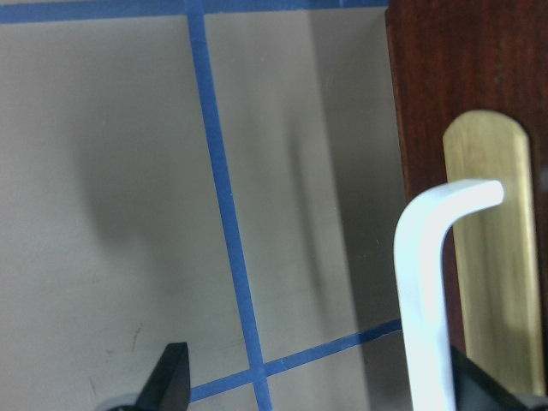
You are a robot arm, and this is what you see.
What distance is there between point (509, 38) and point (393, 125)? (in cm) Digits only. 15
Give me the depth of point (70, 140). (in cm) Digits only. 23
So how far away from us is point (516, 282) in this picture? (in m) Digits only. 0.15
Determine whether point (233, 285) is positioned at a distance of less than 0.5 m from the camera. yes
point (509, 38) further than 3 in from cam yes
